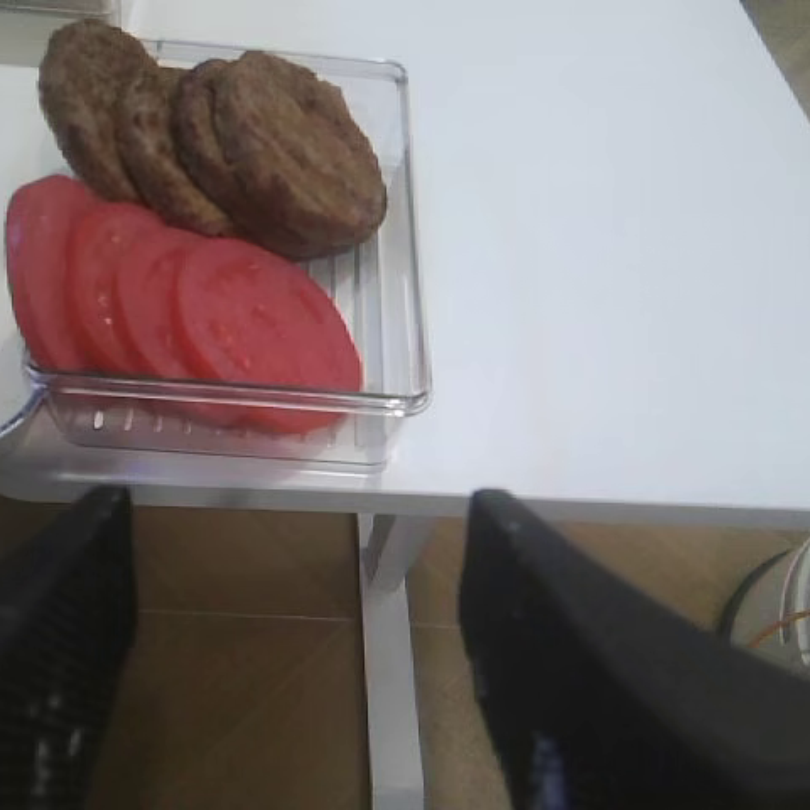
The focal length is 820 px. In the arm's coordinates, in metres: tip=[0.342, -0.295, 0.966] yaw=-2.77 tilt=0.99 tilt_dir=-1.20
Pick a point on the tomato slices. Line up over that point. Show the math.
Tomato slices: pixel (183, 302)
Going straight down, the gripper lands at: (293, 755)
Offset right in the picture: about -0.039 m
Offset up in the picture: about 0.131 m
Picture right, in the arm's axes = (cos(yaw), sin(yaw)) = (cos(-2.77), sin(-2.77)) = (-0.932, -0.363)
Picture up, in the arm's axes = (-sin(yaw), cos(yaw)) = (0.363, -0.932)
Move = offset right * picture right + offset up * picture up = -0.039 * (-0.932, -0.363) + 0.131 * (0.363, -0.932) = (0.084, -0.108) m
New position = tip + move = (0.342, -0.295) + (0.084, -0.108) = (0.426, -0.403) m
Distance to move = sqrt(0.084^2 + (-0.108)^2) = 0.137 m
Lined up before the move (within 0.02 m)? 0.137 >= 0.02, so no
